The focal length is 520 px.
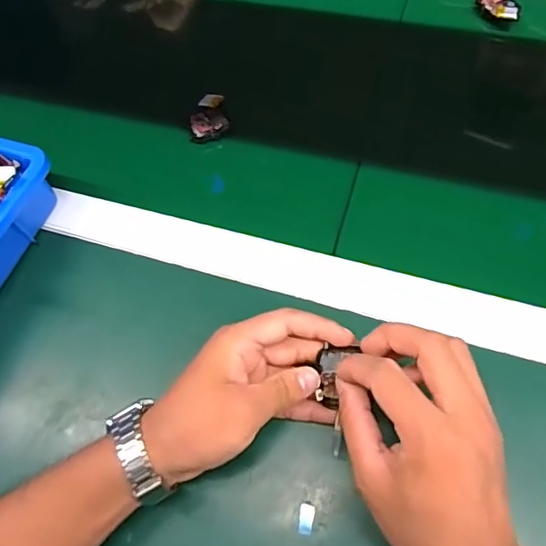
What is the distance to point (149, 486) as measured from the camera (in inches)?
12.81

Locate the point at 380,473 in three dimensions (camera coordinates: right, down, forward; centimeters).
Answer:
(5.7, 10.1, 29.6)

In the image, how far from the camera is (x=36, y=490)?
1.056 feet

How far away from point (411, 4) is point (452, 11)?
47mm

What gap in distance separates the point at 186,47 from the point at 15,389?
0.933 meters

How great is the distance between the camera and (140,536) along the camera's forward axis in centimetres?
36.7

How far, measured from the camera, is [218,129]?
0.479m

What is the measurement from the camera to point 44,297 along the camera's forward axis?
0.438 meters

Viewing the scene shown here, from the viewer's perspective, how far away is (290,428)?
1.248ft

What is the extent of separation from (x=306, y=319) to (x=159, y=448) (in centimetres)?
11.4

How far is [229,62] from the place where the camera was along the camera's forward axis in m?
1.116

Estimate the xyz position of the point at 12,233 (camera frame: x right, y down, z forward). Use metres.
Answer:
(-0.207, -0.037, 0.416)

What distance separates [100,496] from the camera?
32.7cm

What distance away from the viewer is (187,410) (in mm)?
320

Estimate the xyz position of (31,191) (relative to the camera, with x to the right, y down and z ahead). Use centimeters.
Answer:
(-19.5, -7.0, 41.5)
